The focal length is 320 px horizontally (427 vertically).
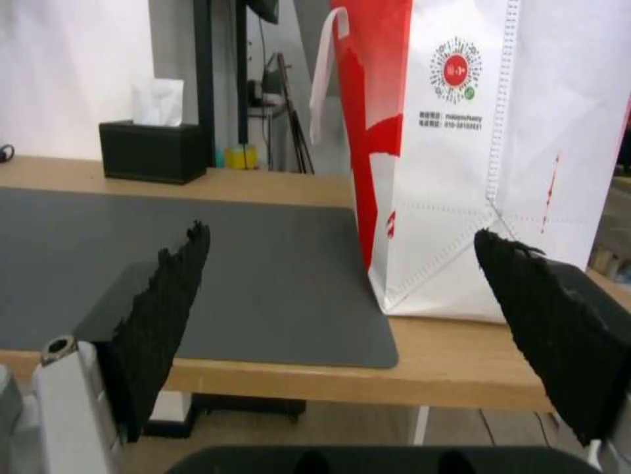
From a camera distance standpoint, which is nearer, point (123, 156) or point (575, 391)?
point (575, 391)

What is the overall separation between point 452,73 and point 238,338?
0.938ft

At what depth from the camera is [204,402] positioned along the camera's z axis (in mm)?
1264

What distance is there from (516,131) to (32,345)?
0.48 metres

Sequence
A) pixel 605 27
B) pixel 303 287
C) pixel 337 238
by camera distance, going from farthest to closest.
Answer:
pixel 337 238 > pixel 303 287 > pixel 605 27

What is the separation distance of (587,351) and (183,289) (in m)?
0.12

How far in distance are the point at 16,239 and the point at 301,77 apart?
2.72 metres

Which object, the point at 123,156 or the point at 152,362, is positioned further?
the point at 123,156

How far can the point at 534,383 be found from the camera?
0.30 m

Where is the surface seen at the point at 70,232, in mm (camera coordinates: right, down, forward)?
(-387, -7, 500)

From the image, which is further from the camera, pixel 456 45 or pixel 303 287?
pixel 303 287

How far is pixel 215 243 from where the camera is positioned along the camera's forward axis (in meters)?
0.49

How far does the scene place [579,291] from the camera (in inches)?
3.37

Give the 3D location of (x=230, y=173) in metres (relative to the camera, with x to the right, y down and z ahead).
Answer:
(-0.227, -0.130, 0.854)

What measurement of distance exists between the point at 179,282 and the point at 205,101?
0.98 m

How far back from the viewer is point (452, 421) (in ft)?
4.04

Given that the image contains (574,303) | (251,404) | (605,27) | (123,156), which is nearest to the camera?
(574,303)

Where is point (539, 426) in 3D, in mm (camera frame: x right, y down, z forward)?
(890, 559, 1248)

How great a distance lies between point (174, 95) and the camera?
0.77 meters

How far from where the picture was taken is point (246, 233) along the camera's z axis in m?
0.53

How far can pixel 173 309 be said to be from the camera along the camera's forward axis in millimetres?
97

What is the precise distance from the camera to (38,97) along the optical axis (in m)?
0.88

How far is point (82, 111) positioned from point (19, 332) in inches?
29.68
